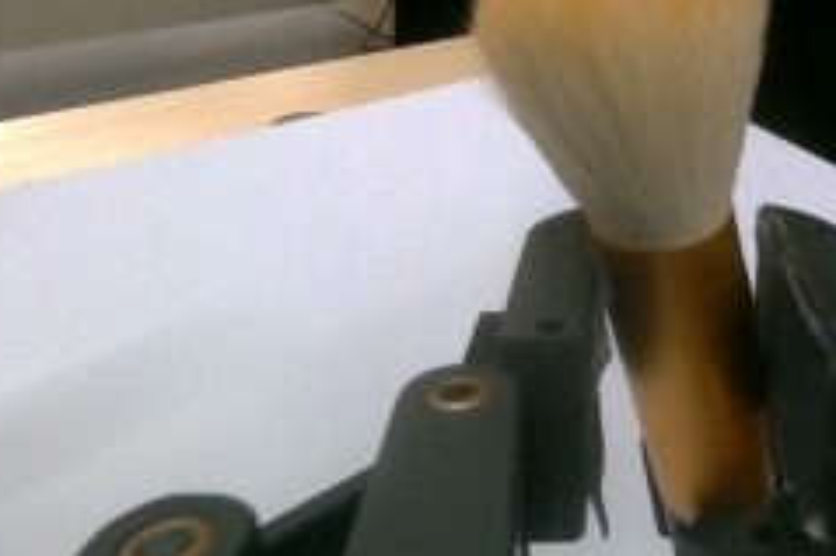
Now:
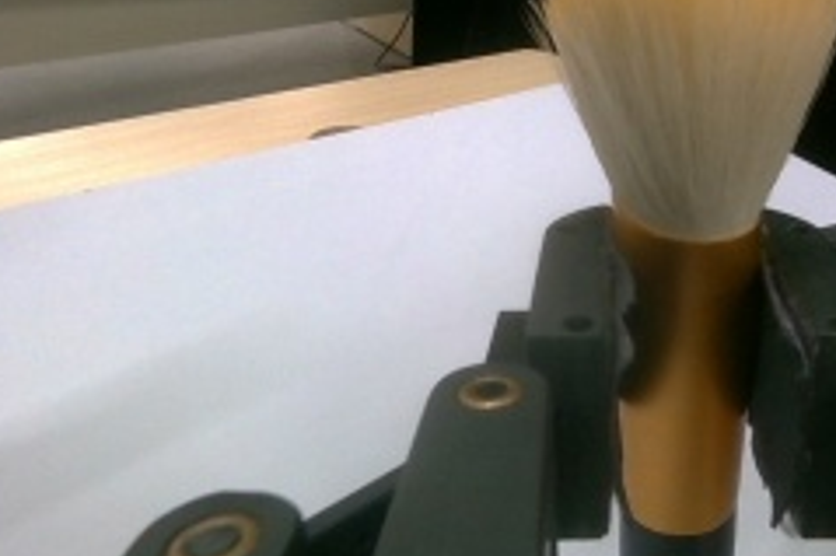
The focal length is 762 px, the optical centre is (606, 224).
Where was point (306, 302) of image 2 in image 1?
[257, 295]
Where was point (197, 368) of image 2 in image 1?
[140, 366]
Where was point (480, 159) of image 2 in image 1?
[447, 144]
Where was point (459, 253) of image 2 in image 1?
[421, 242]
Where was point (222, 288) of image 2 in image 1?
[170, 282]
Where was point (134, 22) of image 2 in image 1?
[109, 8]
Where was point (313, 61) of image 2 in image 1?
[295, 45]
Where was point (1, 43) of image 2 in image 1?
out of view
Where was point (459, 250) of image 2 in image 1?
[421, 238]
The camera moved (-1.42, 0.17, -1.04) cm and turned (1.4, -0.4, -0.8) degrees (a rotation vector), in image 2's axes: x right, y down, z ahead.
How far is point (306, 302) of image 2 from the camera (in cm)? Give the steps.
Match in image 1: (257, 295)
Lens distortion: small
Without the rotation = (257, 295) rotated by (-1.4, 0.4, 0.8) degrees = (261, 309)
Parallax in x = 261 - 306 = -45 px
Pixels from centre = 261 - 606 = -345 px
Depth = (focal length × move right - pixels from centre × move ahead) / parallax = (762 × (-1.42) - (-345) × (-1.04)) / (-45) = (-1082.04 - 358.8) / (-45) = -1440.84 / (-45) = 32.0 cm
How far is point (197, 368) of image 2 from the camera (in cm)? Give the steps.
Match in image 1: (140, 366)
Lens distortion: small
Without the rotation = (140, 366) rotated by (-1.4, 0.4, 0.8) degrees = (143, 378)
Parallax in x = 143 - 197 = -54 px
Pixels from centre = 143 - 606 = -463 px
Depth = (focal length × move right - pixels from centre × move ahead) / parallax = (762 × (-1.42) - (-463) × (-1.04)) / (-54) = (-1082.04 - 481.52) / (-54) = -1563.56 / (-54) = 29.0 cm
